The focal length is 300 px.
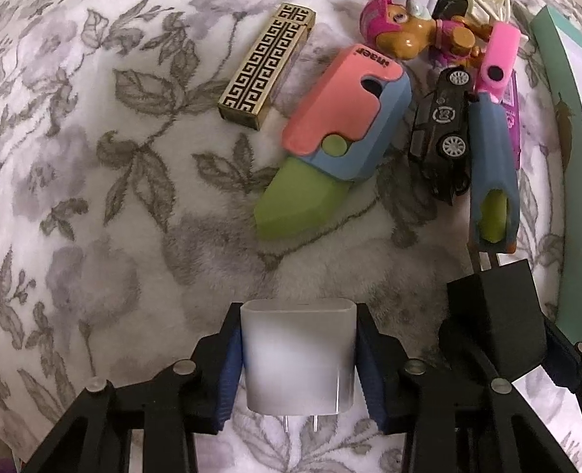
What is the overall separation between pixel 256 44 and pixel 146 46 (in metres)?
0.078

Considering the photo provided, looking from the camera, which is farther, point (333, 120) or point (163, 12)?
point (163, 12)

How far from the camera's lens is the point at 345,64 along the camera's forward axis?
0.393 ft

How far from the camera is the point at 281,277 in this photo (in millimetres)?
128

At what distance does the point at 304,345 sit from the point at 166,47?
176 mm

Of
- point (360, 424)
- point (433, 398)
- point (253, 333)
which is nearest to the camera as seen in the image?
point (433, 398)

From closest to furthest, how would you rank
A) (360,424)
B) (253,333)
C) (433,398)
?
(433,398)
(253,333)
(360,424)

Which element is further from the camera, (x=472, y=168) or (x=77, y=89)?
(x=77, y=89)

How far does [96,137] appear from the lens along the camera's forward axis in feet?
0.442

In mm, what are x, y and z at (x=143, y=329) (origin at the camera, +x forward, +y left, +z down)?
(124, 69, 44)

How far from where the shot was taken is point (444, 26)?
11.0cm

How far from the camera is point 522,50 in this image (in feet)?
0.495

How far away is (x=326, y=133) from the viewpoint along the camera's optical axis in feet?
0.383

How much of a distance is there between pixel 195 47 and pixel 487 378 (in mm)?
214

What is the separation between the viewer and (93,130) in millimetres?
135

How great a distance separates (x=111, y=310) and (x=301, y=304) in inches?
3.69

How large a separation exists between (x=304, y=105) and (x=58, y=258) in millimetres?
149

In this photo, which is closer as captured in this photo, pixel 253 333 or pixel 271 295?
pixel 253 333

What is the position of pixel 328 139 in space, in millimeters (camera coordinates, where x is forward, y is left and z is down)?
(118, -15, -40)

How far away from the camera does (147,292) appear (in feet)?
0.413

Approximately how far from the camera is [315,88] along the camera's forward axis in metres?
0.122

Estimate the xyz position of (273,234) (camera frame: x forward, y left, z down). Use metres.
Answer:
(0.123, 0.007, -0.001)

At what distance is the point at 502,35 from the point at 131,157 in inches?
7.81
